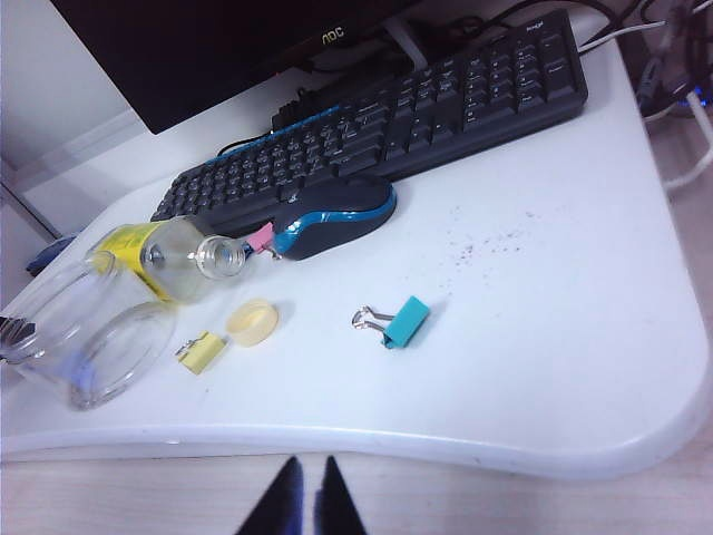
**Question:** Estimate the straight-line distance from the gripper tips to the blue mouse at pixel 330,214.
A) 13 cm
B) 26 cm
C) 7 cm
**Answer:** B)

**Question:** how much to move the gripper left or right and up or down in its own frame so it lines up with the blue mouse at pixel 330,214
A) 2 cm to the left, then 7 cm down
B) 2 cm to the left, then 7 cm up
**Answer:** A)

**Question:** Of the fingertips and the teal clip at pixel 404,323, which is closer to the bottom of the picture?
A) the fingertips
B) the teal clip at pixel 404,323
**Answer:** A)

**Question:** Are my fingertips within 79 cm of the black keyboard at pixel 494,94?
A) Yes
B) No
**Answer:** A)

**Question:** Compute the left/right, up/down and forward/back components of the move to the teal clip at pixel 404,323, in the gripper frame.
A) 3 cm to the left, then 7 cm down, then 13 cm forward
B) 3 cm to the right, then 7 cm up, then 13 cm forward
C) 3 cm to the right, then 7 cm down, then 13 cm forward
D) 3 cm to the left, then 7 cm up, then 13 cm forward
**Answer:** C)

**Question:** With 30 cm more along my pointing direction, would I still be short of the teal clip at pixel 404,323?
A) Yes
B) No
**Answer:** B)

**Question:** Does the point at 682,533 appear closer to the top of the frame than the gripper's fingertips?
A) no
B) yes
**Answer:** A)

